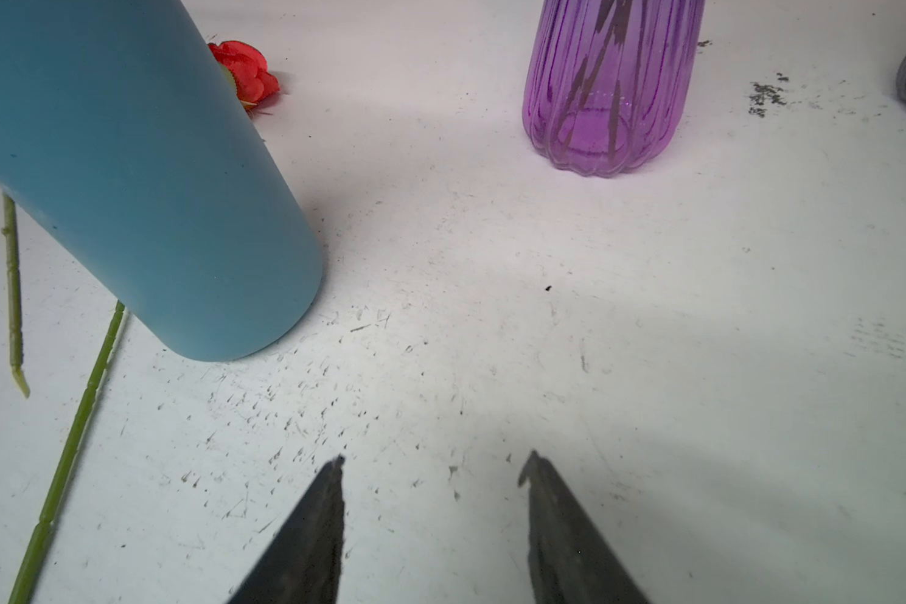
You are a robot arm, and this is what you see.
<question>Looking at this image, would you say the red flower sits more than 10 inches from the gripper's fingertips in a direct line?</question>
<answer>Yes</answer>
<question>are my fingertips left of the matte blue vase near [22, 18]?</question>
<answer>No</answer>
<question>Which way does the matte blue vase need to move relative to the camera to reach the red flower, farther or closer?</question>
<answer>Farther</answer>
